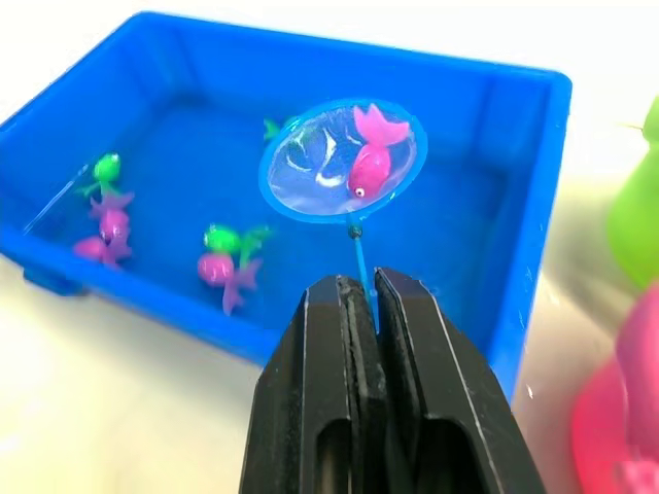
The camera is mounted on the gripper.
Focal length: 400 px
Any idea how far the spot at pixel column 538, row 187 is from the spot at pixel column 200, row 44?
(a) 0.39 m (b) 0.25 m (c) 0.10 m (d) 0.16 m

b

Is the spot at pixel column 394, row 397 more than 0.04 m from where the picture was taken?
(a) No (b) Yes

b

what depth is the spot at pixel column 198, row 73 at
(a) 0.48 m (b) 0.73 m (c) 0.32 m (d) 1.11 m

c

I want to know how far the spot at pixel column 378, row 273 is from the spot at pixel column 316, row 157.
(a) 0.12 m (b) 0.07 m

a

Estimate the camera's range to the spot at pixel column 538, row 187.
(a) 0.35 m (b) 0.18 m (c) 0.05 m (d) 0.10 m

b

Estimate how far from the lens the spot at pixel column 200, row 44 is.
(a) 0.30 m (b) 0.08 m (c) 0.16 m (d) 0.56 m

a

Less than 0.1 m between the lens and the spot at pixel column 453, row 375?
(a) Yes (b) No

a

